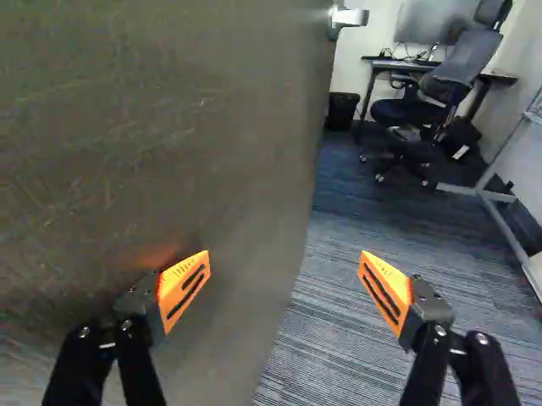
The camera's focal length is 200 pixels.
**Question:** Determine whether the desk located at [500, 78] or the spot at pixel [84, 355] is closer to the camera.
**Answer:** The closer one is the spot at pixel [84, 355].

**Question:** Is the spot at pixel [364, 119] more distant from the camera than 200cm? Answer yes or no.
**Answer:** Yes

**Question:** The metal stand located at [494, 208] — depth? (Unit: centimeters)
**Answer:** I'd say 131.0cm.

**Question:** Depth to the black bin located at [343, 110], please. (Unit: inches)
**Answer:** Around 97.2in.

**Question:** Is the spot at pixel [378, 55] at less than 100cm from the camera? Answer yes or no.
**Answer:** No

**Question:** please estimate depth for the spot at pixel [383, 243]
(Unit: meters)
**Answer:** Maybe 1.227m.

